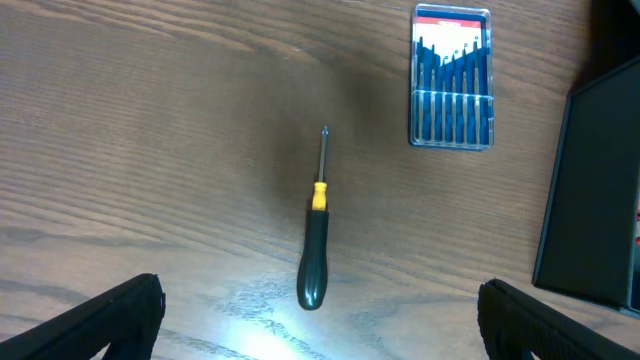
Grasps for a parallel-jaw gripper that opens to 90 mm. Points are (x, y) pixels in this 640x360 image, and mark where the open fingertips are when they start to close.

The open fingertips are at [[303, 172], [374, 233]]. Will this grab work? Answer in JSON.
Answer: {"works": false, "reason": "slips"}

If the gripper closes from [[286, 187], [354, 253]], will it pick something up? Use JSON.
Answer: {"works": true}

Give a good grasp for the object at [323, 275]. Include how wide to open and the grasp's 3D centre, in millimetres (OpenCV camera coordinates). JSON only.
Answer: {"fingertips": [[289, 243], [339, 244]], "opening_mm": 41, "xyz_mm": [-6, 52, 266]}

